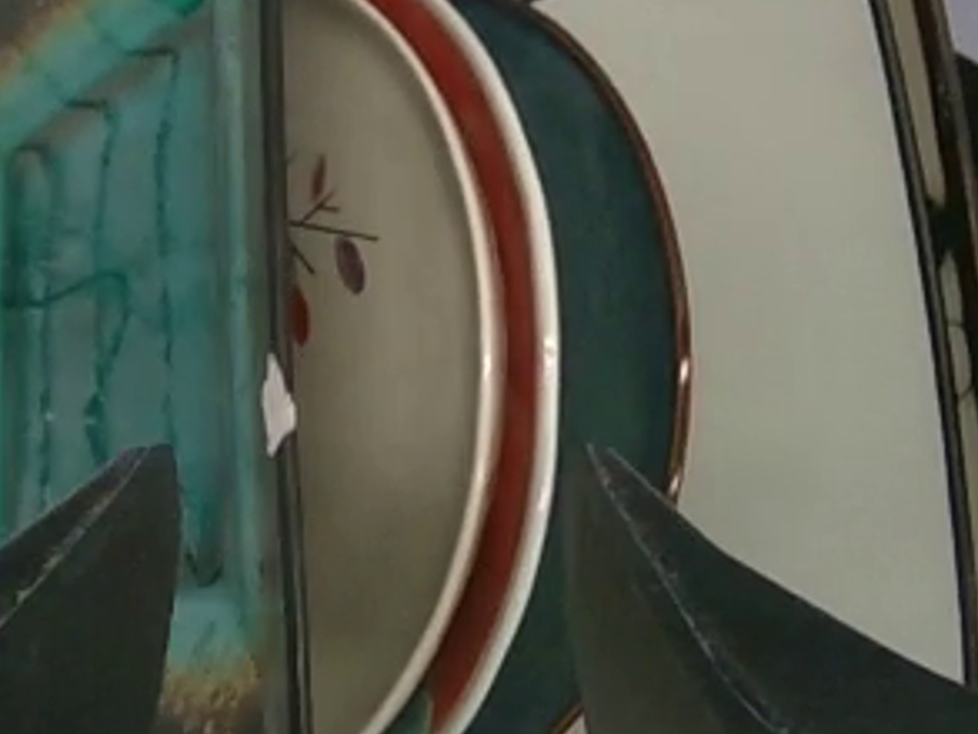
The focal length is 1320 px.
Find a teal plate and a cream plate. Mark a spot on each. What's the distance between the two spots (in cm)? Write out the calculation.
Teal plate: pixel (95, 101), depth ≈ 29.6 cm
Cream plate: pixel (392, 248), depth ≈ 28.3 cm
Difference across the image ≈ 7.6 cm
Depth difference = 29.6 - 28.3 = 1.3 cm
Total distance = √(difference across the image² + depth difference²) = √(7.6² + 1.3²) = 7.7 cm
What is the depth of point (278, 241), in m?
0.224
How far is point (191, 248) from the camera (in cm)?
25.0
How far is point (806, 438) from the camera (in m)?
0.311
